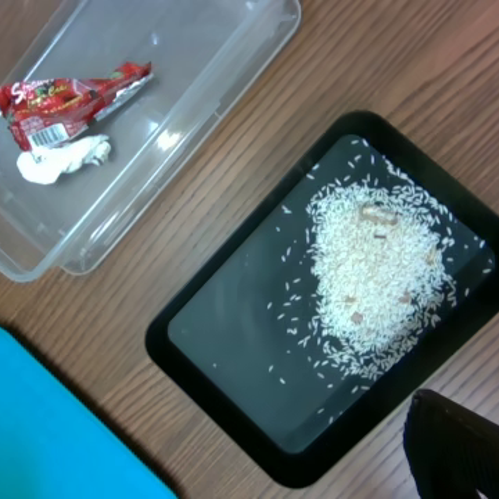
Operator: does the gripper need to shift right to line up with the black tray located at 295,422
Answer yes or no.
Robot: yes
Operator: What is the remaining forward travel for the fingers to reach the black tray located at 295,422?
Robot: around 9.2 in
